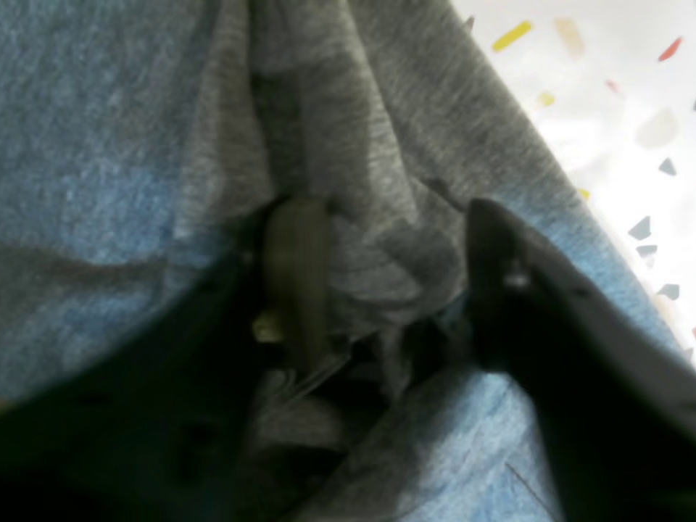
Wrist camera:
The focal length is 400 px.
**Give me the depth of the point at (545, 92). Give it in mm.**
120

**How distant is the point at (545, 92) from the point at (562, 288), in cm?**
7.9

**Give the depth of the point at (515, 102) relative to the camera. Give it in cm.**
11.3

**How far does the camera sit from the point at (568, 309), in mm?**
68

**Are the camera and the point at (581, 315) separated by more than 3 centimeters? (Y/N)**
Y.

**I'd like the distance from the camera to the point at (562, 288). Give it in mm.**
73

